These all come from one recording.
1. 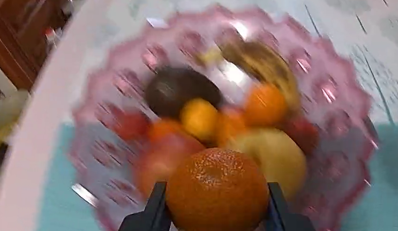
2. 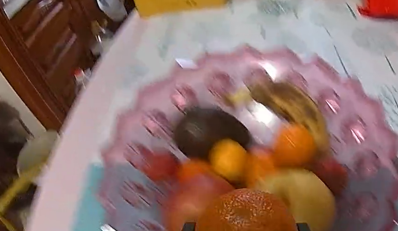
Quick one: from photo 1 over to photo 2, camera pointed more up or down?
Up.
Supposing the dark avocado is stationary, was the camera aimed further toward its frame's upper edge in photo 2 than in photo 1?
Yes.
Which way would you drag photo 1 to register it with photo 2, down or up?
Down.
